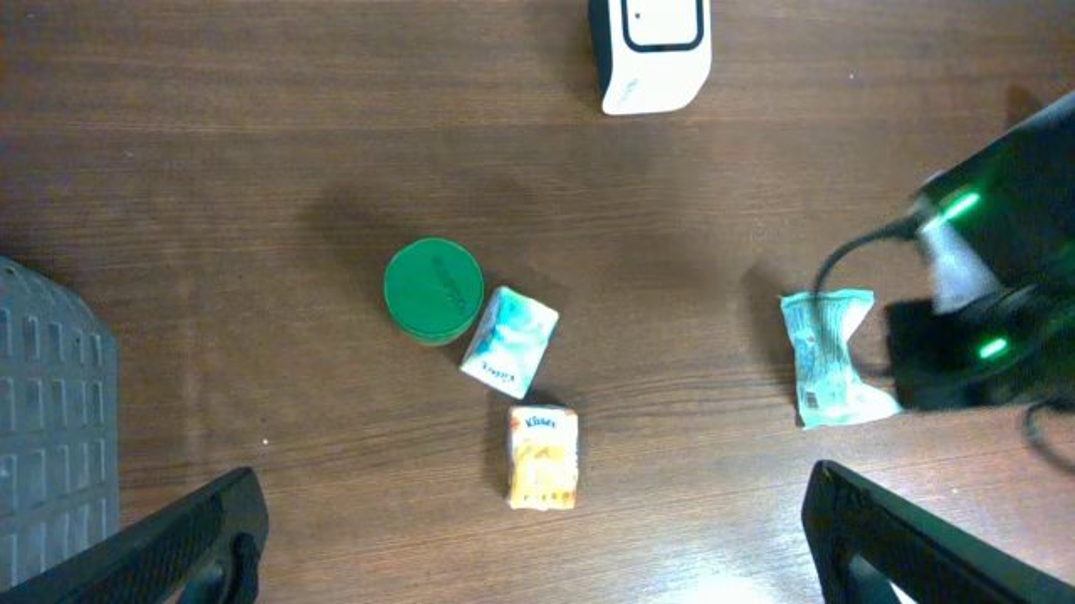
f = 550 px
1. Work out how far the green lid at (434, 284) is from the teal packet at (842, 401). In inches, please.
Roughly 14.3 in.
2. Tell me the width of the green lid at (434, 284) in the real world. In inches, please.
About 2.5 in.
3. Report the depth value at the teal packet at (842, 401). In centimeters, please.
Looks like 47.0 cm.
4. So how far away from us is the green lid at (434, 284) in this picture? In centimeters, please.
Depth: 36.3 cm.
